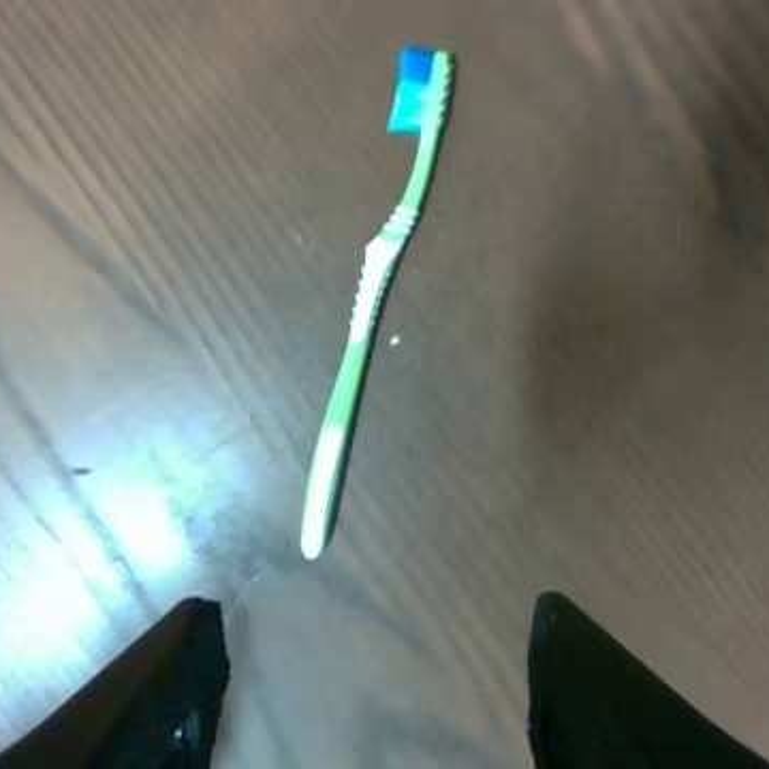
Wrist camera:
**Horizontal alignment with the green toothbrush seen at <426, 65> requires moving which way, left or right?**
right

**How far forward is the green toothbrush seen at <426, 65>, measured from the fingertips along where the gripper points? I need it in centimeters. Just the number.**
20.3

